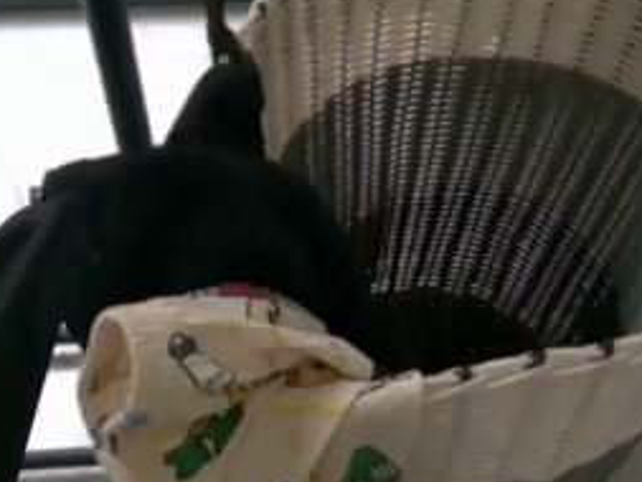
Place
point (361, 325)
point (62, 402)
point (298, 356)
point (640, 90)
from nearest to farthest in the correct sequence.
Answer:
point (298, 356), point (361, 325), point (640, 90), point (62, 402)

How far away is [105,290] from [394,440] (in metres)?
0.154

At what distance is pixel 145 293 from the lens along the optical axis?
0.393m

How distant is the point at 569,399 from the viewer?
399 mm

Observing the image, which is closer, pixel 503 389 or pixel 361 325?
pixel 503 389

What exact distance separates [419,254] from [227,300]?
0.550 meters

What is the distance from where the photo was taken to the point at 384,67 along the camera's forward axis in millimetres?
708

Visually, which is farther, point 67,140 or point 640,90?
point 67,140

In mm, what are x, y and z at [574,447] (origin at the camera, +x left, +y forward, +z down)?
(-141, 451, 115)

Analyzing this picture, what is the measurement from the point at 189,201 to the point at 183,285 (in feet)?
0.134

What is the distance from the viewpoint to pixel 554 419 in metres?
0.415

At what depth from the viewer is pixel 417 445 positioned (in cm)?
40.3

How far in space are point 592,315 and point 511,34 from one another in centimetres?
28.8

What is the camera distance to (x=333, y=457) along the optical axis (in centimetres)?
36.6

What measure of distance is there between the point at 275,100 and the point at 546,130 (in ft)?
1.044

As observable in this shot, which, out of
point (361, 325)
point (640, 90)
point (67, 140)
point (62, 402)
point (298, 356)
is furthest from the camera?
point (67, 140)

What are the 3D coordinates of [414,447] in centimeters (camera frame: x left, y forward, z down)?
(-4.7, 40.2, 10.2)

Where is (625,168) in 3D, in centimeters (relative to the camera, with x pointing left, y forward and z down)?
(-28.3, 75.3, -6.6)

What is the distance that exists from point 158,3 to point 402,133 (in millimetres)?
674

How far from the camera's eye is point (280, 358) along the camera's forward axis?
1.139 ft

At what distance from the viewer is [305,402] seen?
1.173 feet

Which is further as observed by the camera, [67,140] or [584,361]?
[67,140]

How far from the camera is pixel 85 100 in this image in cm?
115.1
